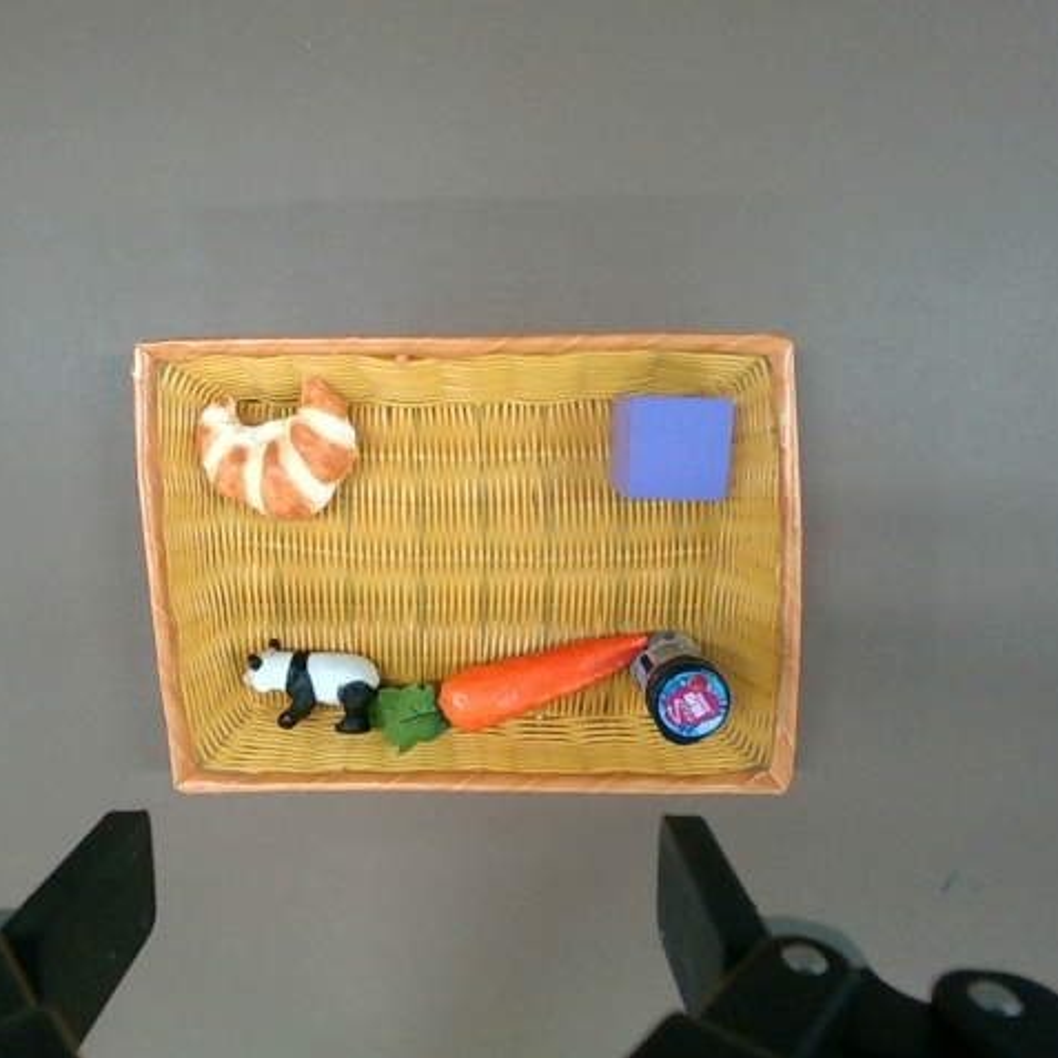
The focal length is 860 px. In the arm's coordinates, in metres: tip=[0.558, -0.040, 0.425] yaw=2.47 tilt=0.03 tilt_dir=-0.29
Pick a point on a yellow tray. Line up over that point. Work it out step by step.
Yellow tray: pixel (475, 542)
Going straight down, the gripper lands at: (460, 572)
Gap right in the picture ≈ 0.011 m
Gap up in the picture ≈ 0.020 m
Picture right, in the arm's axes = (cos(yaw), sin(yaw)) = (cos(2.47), sin(2.47)) = (-0.783, 0.622)
Picture up, in the arm's axes = (-sin(yaw), cos(yaw)) = (-0.622, -0.783)
Move = gap right · picture right + gap up · picture up = 0.011 · (-0.783, 0.622) + 0.020 · (-0.622, -0.783) = (-0.021, -0.009) m
New position = tip + move = (0.558, -0.040) + (-0.021, -0.009) = (0.537, -0.049) m
Length of the move = √((-0.021)² + (-0.009)²) = 0.023 m
Lined up before moving (within 0.02 m)? 0.023 ≥ 0.02, so no
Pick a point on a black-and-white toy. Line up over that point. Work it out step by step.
Black-and-white toy: pixel (316, 677)
Going straight down, the gripper lands at: (460, 572)
Gap right in the picture ≈ -0.096 m
Gap up in the picture ≈ -0.065 m
Picture right, in the arm's axes = (cos(yaw), sin(yaw)) = (cos(2.47), sin(2.47)) = (-0.783, 0.622)
Picture up, in the arm's axes = (-sin(yaw), cos(yaw)) = (-0.622, -0.783)
Move = gap right · picture right + gap up · picture up = -0.096 · (-0.783, 0.622) + (-0.065) · (-0.622, -0.783) = (0.116, -0.009) m
New position = tip + move = (0.558, -0.040) + (0.116, -0.009) = (0.674, -0.049) m
Length of the move = √(0.116² + (-0.009)²) = 0.116 m
Lined up before moving (within 0.02 m)? 0.116 ≥ 0.02, so no
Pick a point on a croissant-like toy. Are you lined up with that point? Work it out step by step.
Croissant-like toy: pixel (282, 466)
Going straight down, the gripper lands at: (460, 572)
Gap right in the picture ≈ -0.107 m
Gap up in the picture ≈ 0.073 m
Picture right, in the arm's axes = (cos(yaw), sin(yaw)) = (cos(2.47), sin(2.47)) = (-0.783, 0.622)
Picture up, in the arm's axes = (-sin(yaw), cos(yaw)) = (-0.622, -0.783)
Move = gap right · picture right + gap up · picture up = -0.107 · (-0.783, 0.622) + 0.073 · (-0.622, -0.783) = (0.038, -0.124) m
New position = tip + move = (0.558, -0.040) + (0.038, -0.124) = (0.596, -0.164) m
Length of the move = √(0.038² + (-0.124)²) = 0.130 m
Lined up (within 0.02 m)? 0.130 ≥ 0.02, so no
